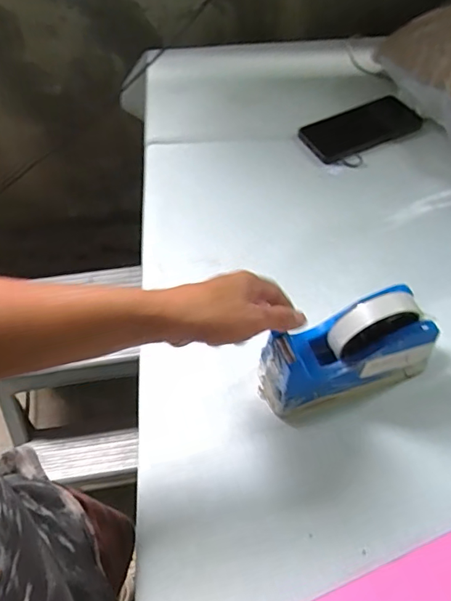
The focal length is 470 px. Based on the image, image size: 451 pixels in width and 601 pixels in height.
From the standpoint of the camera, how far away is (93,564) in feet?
1.47

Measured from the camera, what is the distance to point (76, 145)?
1147 mm

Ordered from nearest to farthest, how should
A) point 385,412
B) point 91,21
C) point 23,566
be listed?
point 23,566 → point 385,412 → point 91,21

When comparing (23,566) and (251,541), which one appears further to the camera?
(251,541)

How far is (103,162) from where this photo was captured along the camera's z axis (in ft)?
3.92

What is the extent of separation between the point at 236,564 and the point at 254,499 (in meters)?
0.05

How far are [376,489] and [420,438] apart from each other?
6.7cm

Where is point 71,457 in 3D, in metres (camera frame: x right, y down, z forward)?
(-0.342, 0.347, 1.052)

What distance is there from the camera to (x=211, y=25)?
2.884 ft

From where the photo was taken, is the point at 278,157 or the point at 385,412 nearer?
the point at 385,412

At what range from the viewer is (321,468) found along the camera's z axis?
433 millimetres

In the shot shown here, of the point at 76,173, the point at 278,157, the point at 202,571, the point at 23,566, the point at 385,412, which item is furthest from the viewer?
the point at 76,173

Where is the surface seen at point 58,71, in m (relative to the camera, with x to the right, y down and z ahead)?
(-0.344, -0.471, 0.978)

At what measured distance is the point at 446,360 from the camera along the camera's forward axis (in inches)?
19.52

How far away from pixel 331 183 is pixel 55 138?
76.6 cm

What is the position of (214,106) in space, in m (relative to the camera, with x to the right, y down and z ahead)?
(-0.017, -0.307, 0.751)

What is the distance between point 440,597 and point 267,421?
0.19 metres

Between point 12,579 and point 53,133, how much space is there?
1.08m

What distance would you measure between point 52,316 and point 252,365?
231mm

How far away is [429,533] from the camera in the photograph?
1.314 feet

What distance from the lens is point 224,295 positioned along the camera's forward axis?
34.9 cm

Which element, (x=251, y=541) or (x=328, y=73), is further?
(x=328, y=73)

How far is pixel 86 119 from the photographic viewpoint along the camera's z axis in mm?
1093
